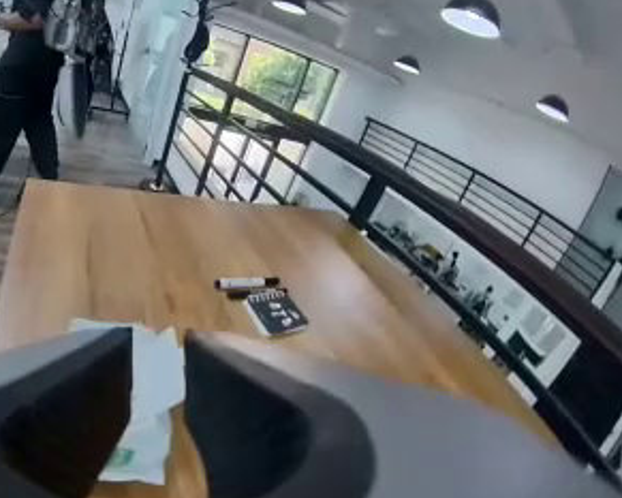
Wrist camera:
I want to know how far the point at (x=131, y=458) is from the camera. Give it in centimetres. 28.2cm
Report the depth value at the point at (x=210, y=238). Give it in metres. 0.727m
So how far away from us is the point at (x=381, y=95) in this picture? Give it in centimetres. 680.5cm
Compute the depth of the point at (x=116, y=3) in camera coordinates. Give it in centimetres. 264.4cm
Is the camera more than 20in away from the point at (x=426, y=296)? yes
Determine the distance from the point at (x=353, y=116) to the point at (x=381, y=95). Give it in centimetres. 78.8cm
